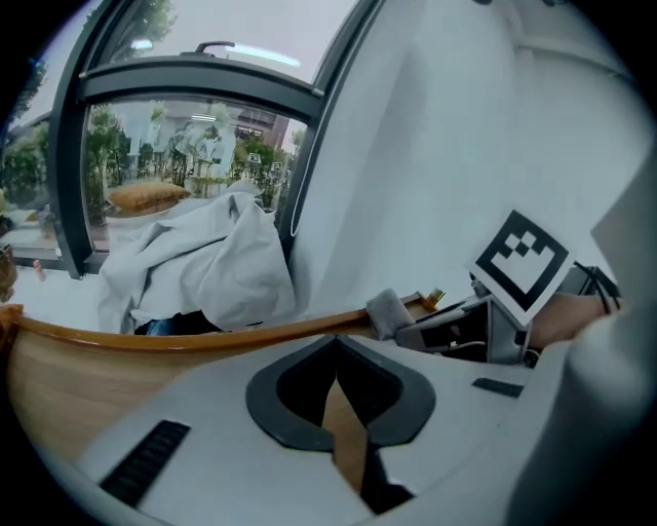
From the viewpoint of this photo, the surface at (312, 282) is 0.449 m away.
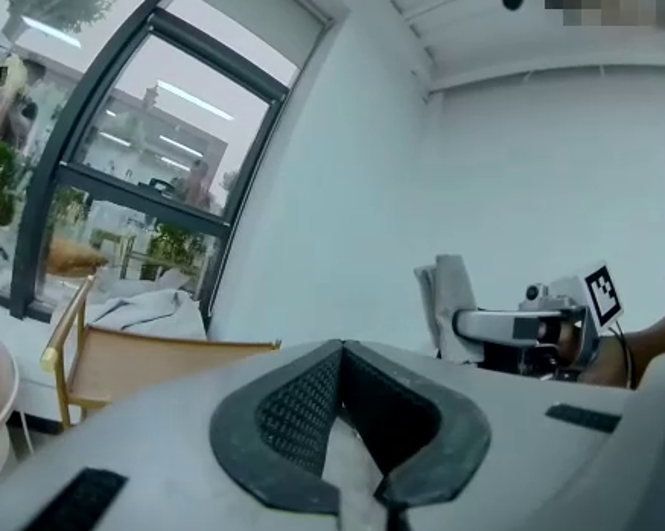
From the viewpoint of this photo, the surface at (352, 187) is 1.196 m away.
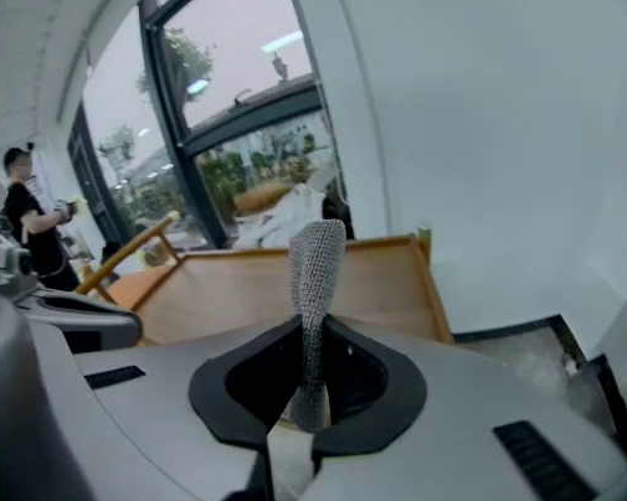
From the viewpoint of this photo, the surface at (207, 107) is 0.687 m away.
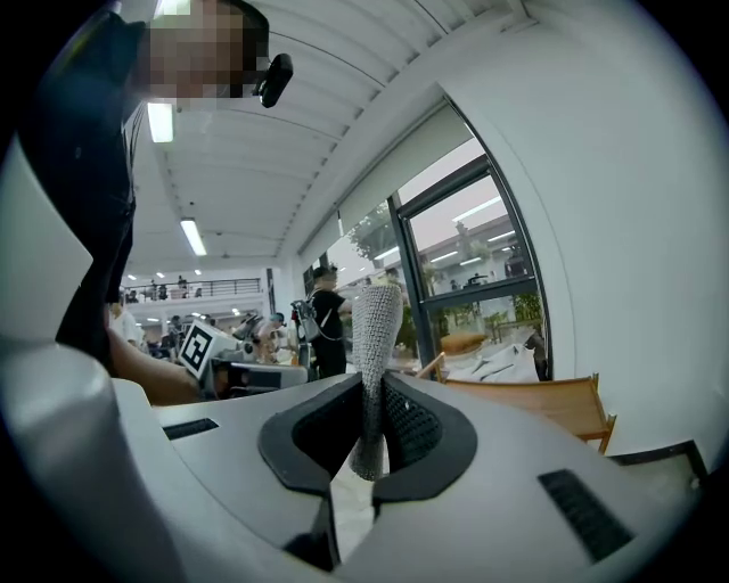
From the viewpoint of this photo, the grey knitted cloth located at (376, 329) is 0.103 m away.
